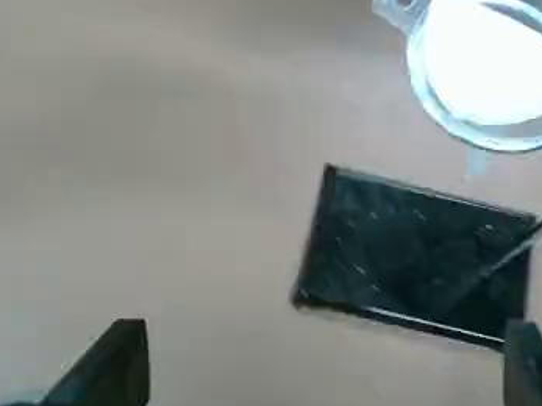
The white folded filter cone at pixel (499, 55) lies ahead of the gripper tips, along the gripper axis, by 124 mm.
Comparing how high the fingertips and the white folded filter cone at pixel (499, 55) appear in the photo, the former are lower.
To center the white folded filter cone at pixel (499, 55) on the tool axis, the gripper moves 66 mm right and 70 mm up.
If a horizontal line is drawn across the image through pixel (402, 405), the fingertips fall above it.
